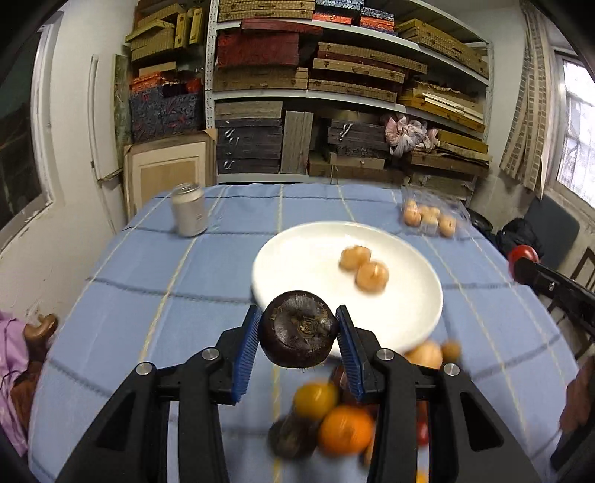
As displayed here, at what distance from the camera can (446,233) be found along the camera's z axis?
0.448 m

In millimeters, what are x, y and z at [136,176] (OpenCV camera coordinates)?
(-1008, -476, 1100)

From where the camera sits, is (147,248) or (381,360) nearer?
(381,360)

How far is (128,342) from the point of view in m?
0.208

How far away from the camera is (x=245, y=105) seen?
1.083 meters

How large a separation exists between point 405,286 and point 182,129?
4.774ft

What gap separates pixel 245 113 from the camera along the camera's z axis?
3.638ft

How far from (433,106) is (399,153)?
1.364ft

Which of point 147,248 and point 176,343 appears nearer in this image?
point 176,343

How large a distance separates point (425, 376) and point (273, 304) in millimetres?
77

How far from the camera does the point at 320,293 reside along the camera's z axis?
29.9cm

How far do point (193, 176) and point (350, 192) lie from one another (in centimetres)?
96.0

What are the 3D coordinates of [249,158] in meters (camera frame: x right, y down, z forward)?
(-0.294, -0.567, 1.263)

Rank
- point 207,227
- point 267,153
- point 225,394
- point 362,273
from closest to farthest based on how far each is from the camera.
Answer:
point 225,394
point 362,273
point 207,227
point 267,153

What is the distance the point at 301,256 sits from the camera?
0.350 meters

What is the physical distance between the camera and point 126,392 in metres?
0.048

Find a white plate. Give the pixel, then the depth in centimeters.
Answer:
[297,260], 34.3 centimeters

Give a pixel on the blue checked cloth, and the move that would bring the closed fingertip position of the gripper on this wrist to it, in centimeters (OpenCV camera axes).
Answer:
(148,296), offset (-21.2, 2.8, 14.0)

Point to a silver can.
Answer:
(187,209)

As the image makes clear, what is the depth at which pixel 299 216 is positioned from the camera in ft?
1.573
